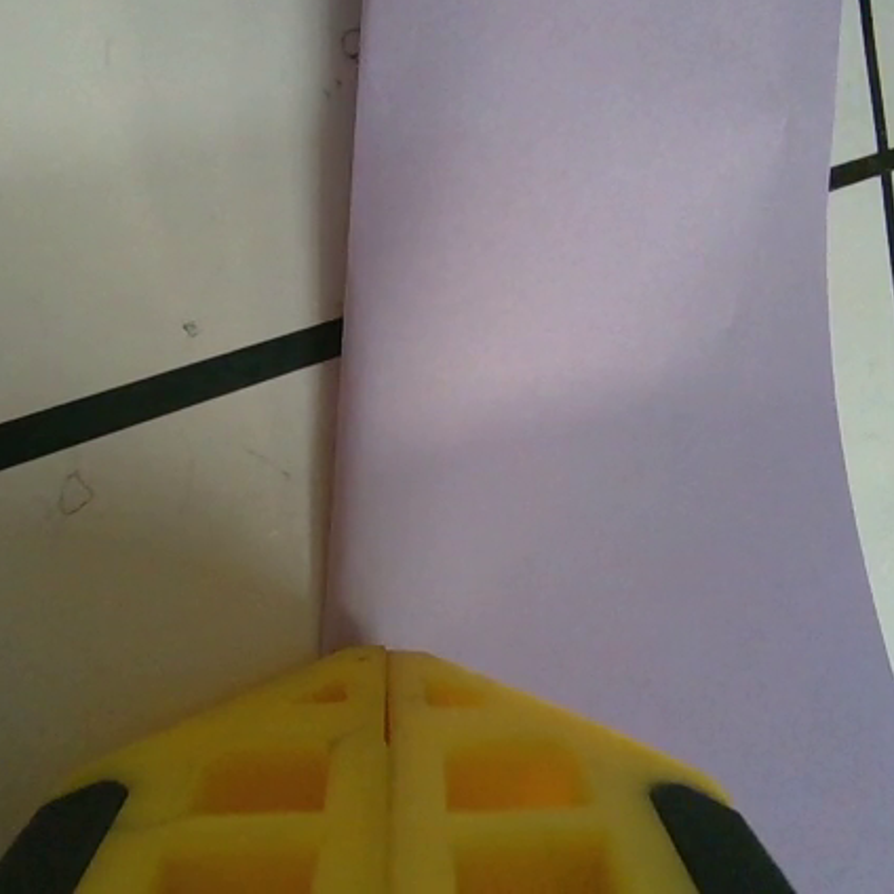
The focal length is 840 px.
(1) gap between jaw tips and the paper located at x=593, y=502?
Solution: 0.041 m
